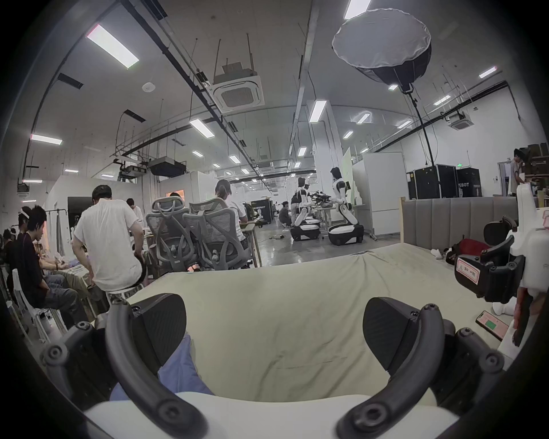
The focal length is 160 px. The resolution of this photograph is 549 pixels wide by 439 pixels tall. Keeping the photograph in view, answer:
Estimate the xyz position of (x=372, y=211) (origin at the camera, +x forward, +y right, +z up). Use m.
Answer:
(2.927, 1.973, 0.175)

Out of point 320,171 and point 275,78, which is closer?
point 275,78

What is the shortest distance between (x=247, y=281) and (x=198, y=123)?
4.359m

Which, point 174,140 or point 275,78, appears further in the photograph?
point 174,140

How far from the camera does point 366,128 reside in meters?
6.194

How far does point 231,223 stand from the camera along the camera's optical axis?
1371mm

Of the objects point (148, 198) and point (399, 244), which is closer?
point (399, 244)

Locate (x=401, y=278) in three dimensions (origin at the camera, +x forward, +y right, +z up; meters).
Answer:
(0.606, 0.620, -0.287)

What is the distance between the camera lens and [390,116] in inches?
214.99

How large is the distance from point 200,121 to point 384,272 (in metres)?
4.688

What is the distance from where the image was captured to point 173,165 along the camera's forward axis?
18.841 feet

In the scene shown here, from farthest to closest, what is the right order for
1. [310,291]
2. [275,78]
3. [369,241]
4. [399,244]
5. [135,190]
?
[135,190]
[275,78]
[369,241]
[399,244]
[310,291]

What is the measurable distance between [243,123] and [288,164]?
2.954 m

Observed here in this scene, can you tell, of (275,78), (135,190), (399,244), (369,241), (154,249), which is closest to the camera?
(399,244)

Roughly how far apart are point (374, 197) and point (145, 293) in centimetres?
367.9

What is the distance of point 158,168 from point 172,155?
109.1 centimetres

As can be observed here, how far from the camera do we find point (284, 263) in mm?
2624

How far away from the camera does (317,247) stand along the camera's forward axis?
3182mm

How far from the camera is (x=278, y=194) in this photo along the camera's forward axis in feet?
25.857

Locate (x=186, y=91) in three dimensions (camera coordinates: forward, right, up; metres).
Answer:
(3.493, -2.710, 3.971)

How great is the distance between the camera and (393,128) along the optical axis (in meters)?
5.800

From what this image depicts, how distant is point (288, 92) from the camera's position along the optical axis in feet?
15.025

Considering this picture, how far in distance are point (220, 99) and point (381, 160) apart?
3.539 metres
